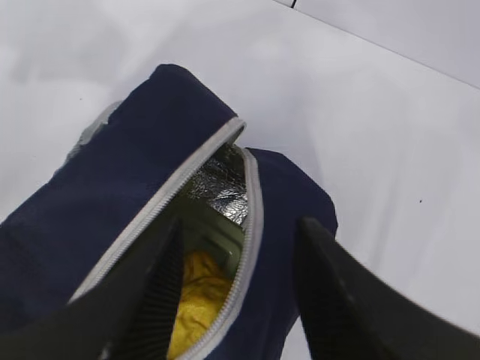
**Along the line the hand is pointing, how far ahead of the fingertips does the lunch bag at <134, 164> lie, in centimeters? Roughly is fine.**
7

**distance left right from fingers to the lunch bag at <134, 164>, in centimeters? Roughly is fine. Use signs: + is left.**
5

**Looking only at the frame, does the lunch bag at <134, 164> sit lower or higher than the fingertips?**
higher

